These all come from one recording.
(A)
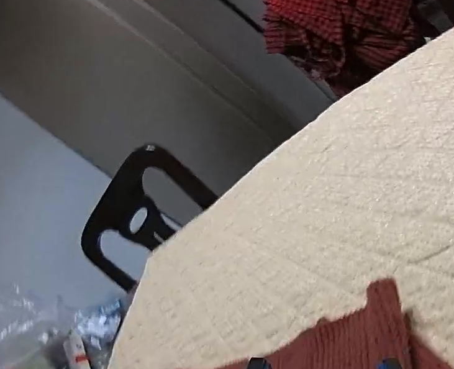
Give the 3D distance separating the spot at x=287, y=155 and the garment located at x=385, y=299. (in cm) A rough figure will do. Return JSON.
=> {"answer_cm": 34}
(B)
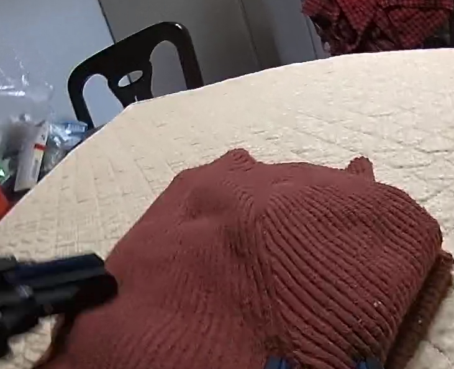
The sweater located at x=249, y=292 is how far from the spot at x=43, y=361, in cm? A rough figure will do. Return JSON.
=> {"answer_cm": 12}
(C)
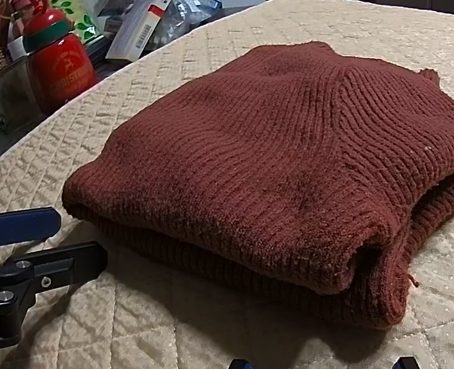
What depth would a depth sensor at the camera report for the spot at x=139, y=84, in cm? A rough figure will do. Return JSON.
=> {"answer_cm": 39}
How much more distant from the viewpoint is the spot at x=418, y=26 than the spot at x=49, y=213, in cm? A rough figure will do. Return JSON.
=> {"answer_cm": 18}
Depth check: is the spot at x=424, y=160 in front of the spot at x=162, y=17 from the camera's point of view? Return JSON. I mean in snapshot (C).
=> {"answer": true}
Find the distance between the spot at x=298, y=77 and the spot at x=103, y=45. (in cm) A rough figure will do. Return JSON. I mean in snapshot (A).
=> {"answer_cm": 67}
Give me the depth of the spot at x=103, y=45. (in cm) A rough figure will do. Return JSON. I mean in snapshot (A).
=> {"answer_cm": 106}
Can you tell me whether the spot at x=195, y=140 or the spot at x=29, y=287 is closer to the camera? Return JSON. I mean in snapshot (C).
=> {"answer": "spot at x=29, y=287"}
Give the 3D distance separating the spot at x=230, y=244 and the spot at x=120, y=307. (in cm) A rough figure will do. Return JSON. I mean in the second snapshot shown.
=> {"answer_cm": 6}
